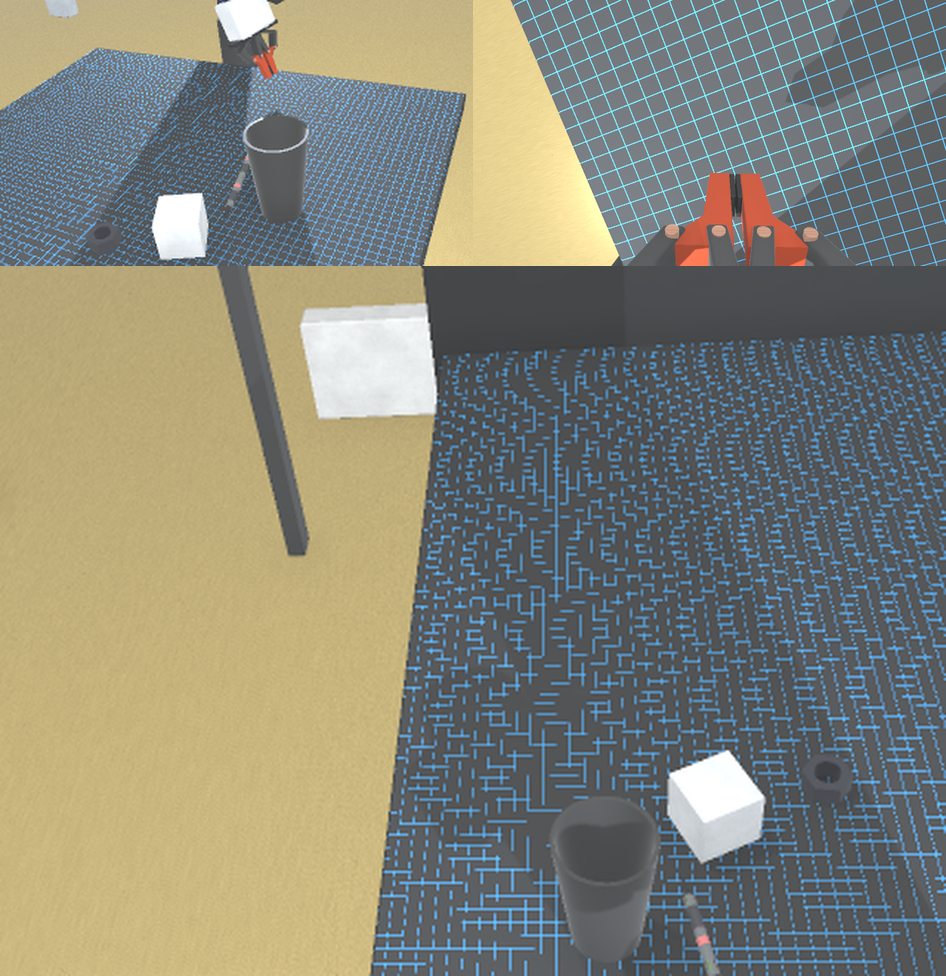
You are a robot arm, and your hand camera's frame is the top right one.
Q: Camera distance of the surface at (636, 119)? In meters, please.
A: 0.177 m.
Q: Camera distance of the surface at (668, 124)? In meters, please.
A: 0.175 m.
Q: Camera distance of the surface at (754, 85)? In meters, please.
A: 0.167 m.
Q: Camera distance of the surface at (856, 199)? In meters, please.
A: 0.170 m.
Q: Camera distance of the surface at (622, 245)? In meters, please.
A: 0.189 m.
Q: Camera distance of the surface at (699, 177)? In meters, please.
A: 0.178 m.
